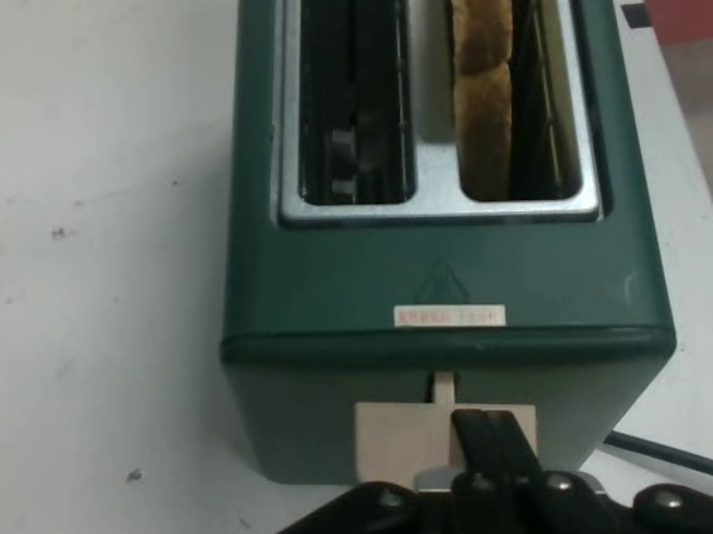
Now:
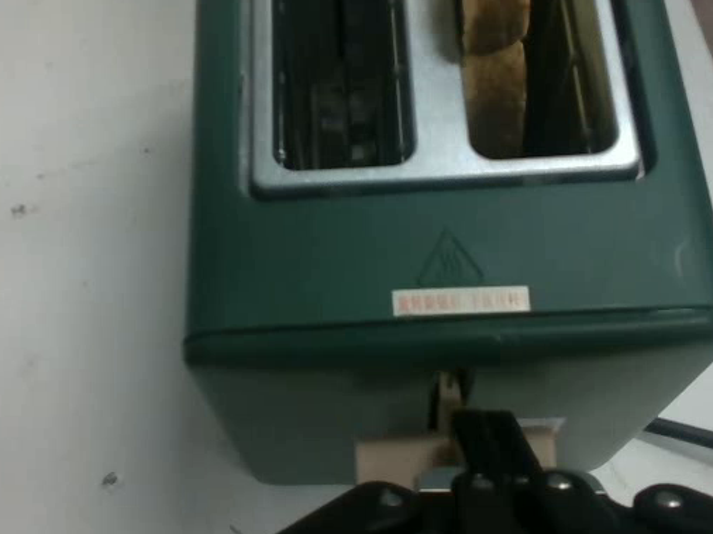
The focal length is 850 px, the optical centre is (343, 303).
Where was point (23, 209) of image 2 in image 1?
[62, 232]
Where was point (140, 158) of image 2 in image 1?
[168, 189]
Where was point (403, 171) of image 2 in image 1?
[405, 208]
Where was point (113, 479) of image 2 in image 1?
[138, 475]
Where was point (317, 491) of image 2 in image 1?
[319, 490]
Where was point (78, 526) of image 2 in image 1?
[104, 516]
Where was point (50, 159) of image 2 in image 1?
[86, 188]
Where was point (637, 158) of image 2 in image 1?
[597, 204]
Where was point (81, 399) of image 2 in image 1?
[109, 403]
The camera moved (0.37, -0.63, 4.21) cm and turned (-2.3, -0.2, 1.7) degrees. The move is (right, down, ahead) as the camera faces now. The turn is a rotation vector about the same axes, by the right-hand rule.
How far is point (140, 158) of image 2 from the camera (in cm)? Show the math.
In image 1: (168, 189)
Lens distortion: small
Without the rotation = (168, 189) rotated by (2.3, 0.2, -1.7) degrees = (166, 159)
Shift in x = 166 - 140 = 26 px
Pixels from centre = 166 - 343 = -177 px
Depth = (focal length * move right - pixels from centre * move ahead) / shift = (850 * 0.37 - (-177) * 4.21) / 26 = (314.5 - (-745.17)) / 26 = 1059.67 / 26 = 40.8 cm
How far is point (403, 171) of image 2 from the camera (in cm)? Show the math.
In image 1: (405, 208)
Lens distortion: small
Without the rotation = (405, 208) rotated by (2.3, 0.2, -1.7) degrees = (405, 171)
Shift in x = 405 - 403 = 2 px, too small to triangulate
Depth ≈ 20.4 cm
